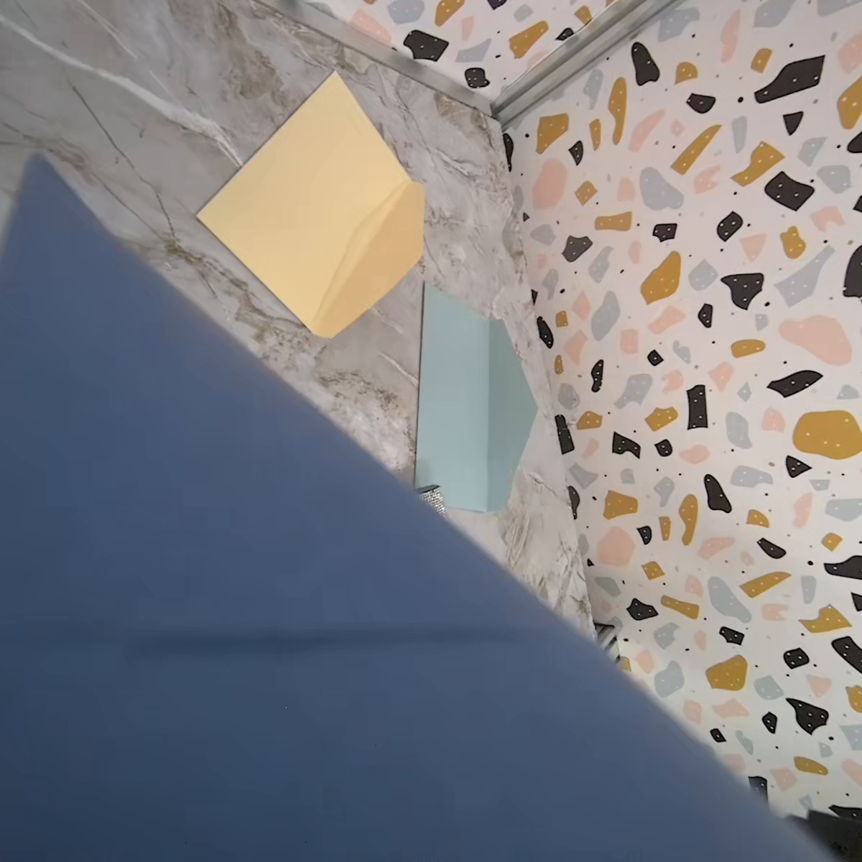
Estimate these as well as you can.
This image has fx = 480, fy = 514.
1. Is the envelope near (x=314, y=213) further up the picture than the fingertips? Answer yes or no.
yes
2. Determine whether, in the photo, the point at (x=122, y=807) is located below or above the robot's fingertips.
below
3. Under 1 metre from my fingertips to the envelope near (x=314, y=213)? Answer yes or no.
yes
